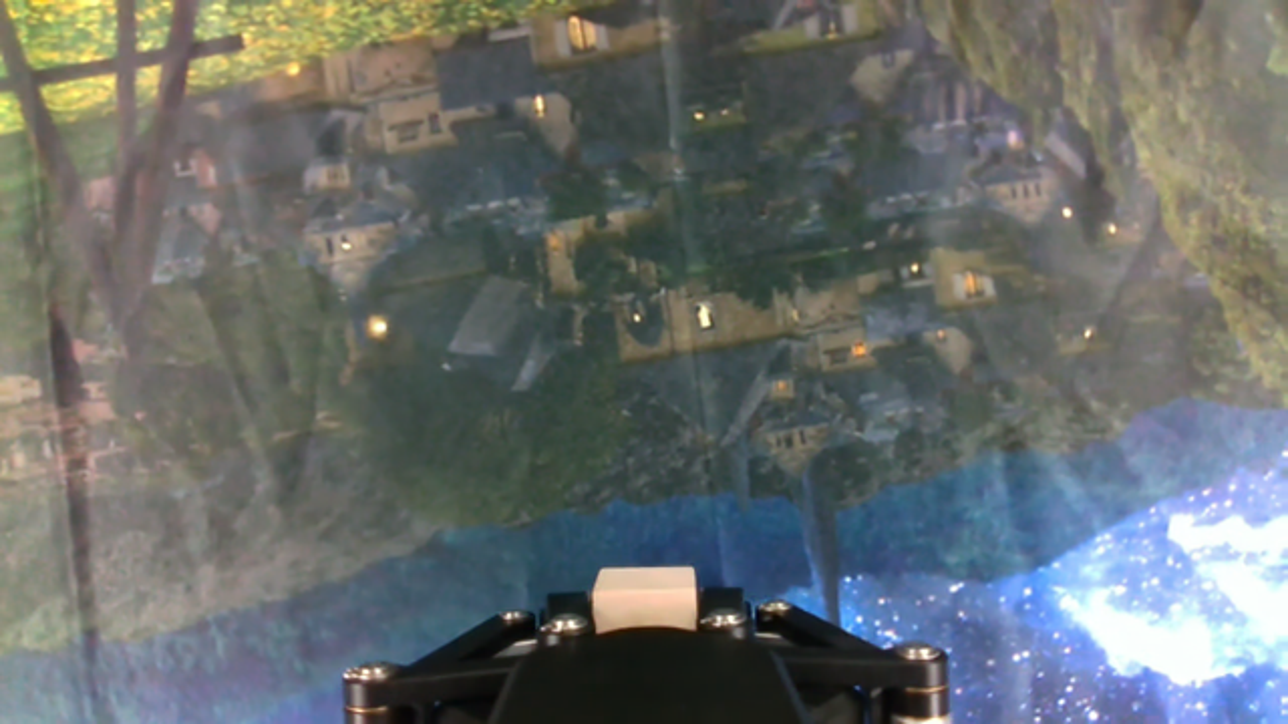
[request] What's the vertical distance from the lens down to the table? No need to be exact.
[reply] 294mm
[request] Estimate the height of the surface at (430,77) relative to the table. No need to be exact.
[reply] 0mm
